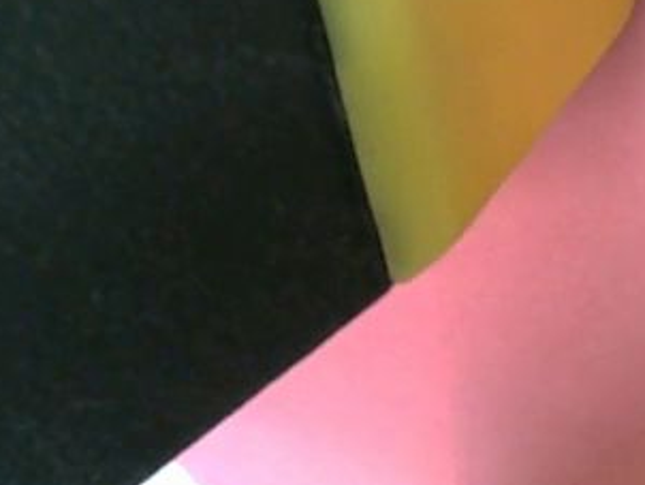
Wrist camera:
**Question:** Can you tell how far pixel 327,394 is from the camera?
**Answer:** Roughly 0.10 m.

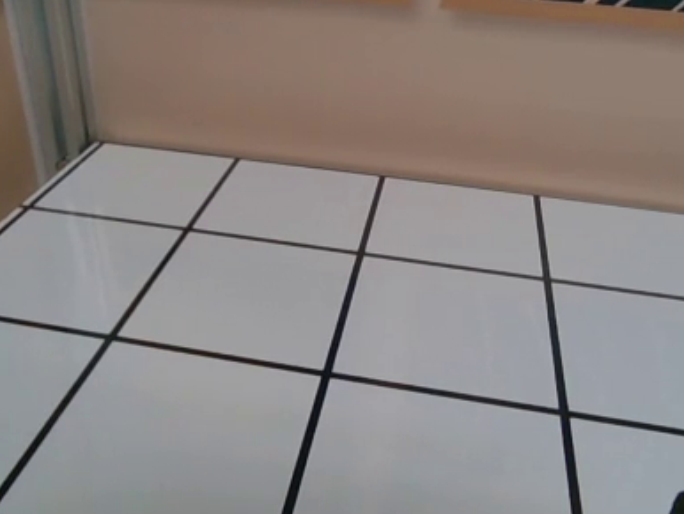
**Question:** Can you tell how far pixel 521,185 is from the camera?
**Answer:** Roughly 0.50 m.

